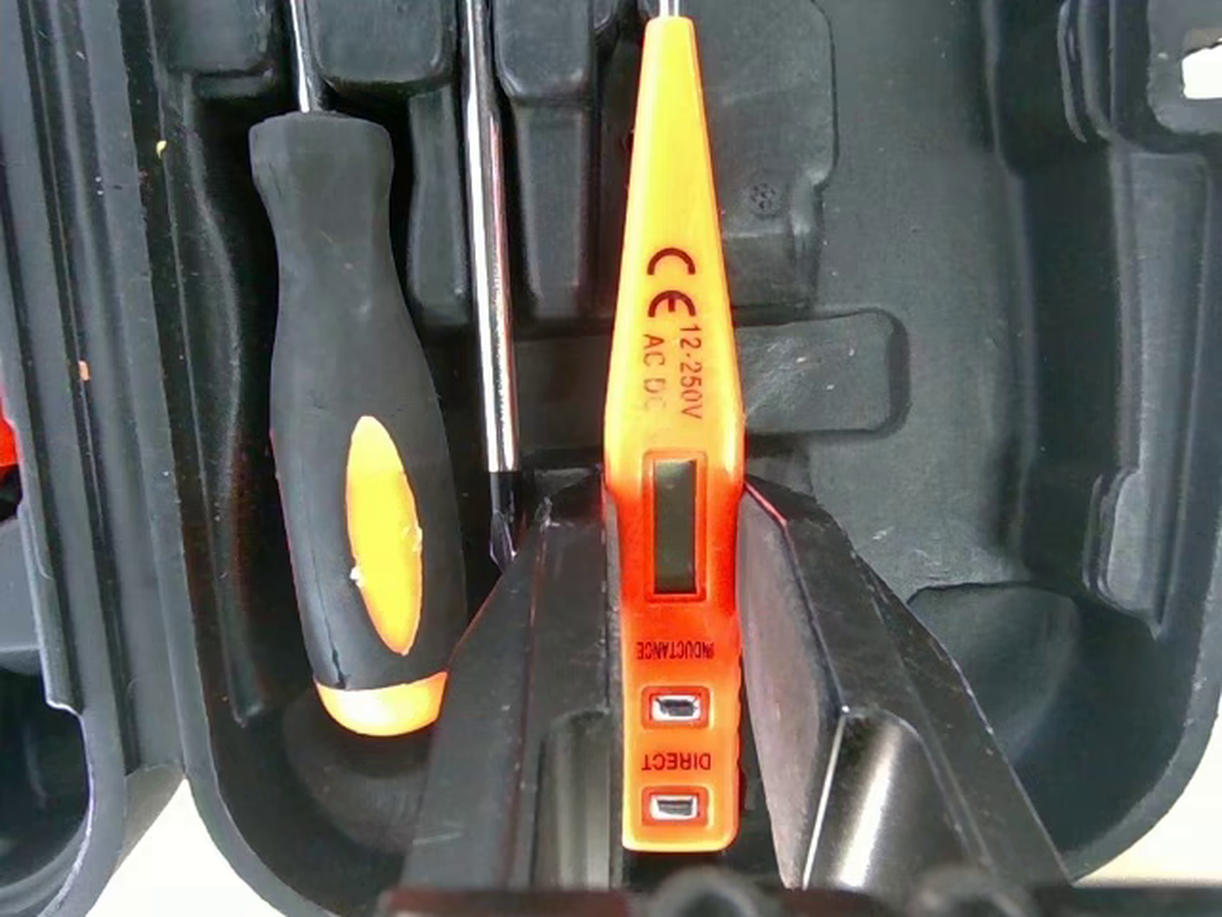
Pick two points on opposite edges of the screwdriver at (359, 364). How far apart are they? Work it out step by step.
Physical size ≈ 1.8 cm
Edge pixels: (271, 379), (422, 355)
Size in pixels = √((422 - 271)² + (379 - 355)²) = 153 px
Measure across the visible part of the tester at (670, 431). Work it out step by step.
Physical size ≈ 1.6 cm
Edge pixels: (606, 431), (743, 431)
Size in pixels = 743 - 606 = 137 px
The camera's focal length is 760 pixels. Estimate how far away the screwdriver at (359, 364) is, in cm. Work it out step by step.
Distance from the camera = focal length × physical size / size in pixels = 760 × 1.8 / 153 = 8.9 cm
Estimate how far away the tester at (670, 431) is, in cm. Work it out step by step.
Distance from the camera = focal length × physical size / size in pixels = 760 × 1.6 / 137 = 8.9 cm
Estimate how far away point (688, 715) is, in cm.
9.5
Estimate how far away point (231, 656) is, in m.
0.10
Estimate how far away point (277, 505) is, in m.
0.10
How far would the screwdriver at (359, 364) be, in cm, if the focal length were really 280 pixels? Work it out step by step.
Distance from the camera = focal length × physical size / size in pixels = 280 × 1.8 / 153 = 3.3 cm
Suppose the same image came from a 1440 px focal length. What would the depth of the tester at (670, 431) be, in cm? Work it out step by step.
Distance from the camera = focal length × physical size / size in pixels = 1440 × 1.6 / 137 = 16.8 cm
